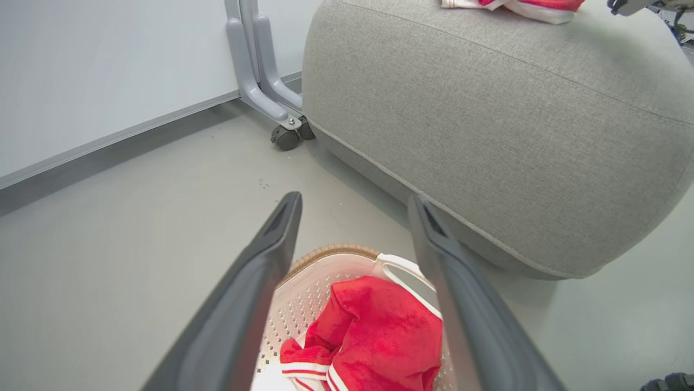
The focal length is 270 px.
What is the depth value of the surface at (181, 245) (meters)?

0.439 meters

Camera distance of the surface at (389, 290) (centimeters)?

27.6 centimeters

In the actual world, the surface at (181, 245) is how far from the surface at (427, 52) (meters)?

0.476 meters

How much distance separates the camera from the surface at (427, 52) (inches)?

12.6 inches

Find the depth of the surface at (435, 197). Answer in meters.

0.398 meters

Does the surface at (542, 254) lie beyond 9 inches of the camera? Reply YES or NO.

YES

